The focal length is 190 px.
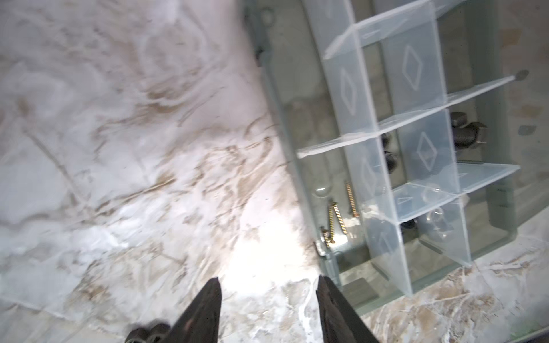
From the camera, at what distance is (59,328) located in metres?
0.193

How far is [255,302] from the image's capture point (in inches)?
8.65

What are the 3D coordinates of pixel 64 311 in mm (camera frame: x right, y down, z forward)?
(-206, 121, 191)

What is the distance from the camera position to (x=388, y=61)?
0.192m

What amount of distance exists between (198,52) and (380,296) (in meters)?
0.277

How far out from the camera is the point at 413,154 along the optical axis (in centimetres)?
20.0

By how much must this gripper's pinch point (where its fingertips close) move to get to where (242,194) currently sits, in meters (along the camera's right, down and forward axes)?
(-0.028, -0.037, 0.105)

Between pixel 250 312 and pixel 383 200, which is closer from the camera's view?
pixel 383 200

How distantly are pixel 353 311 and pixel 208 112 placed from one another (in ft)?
0.582

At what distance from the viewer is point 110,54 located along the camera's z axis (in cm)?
16.4

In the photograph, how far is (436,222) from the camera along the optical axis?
0.201 meters

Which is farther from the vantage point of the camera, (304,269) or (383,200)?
(304,269)

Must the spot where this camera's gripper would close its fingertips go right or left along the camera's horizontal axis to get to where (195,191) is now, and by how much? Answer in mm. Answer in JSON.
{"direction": "left", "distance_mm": 74}

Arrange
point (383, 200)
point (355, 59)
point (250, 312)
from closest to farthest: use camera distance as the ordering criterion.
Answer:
point (355, 59) → point (383, 200) → point (250, 312)

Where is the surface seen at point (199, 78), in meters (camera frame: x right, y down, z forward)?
(-0.065, -0.087, 0.176)

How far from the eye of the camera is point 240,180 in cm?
19.6

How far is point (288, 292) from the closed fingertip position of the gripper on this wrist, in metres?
0.149

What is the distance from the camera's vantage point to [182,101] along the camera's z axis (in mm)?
177

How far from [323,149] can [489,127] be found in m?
0.175

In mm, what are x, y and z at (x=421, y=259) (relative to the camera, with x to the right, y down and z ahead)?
(166, 81, 212)

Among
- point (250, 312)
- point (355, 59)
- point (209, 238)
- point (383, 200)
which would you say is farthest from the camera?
point (250, 312)

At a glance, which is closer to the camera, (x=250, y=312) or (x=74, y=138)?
(x=74, y=138)

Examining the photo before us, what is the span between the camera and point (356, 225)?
224 mm

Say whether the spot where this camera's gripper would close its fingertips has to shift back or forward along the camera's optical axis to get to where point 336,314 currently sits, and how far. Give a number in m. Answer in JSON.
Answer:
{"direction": "back", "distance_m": 0.026}

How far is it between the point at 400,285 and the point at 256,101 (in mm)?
217

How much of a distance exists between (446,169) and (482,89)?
65 mm

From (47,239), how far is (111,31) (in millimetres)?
184
